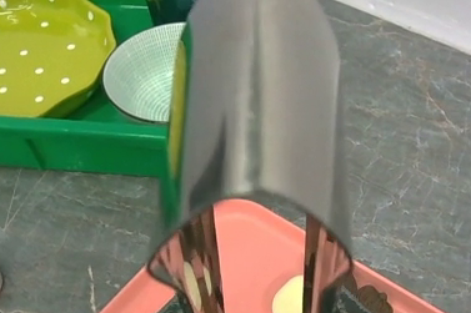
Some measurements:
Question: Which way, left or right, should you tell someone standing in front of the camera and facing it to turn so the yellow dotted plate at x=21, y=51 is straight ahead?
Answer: right

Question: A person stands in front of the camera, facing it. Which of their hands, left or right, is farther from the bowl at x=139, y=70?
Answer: left

